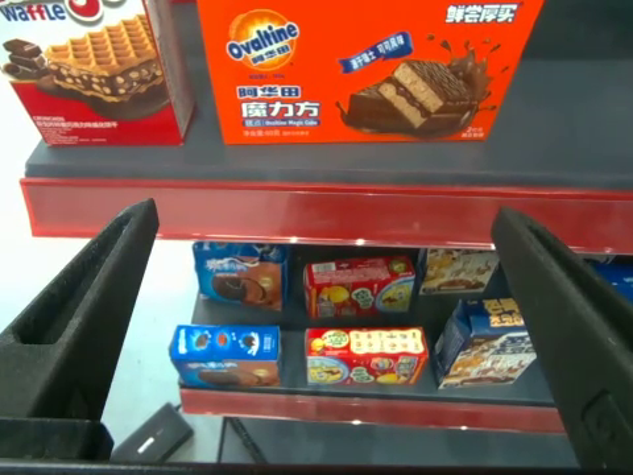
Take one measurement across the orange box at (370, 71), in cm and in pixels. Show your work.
Physical size ≈ 16.8 cm
Opposite edges: (211, 71), (513, 71)
Size in the image = 513 − 211 = 302 px
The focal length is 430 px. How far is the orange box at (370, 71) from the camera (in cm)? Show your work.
Depth = focal length × physical size / size in the image = 430 × 16.8 / 302 = 23.9 cm
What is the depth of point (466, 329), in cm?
47.7
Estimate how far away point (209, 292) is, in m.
0.649
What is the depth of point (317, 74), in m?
0.241
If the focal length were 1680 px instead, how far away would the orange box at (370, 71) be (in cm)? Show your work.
Depth = focal length × physical size / size in the image = 1680 × 16.8 / 302 = 93.5 cm
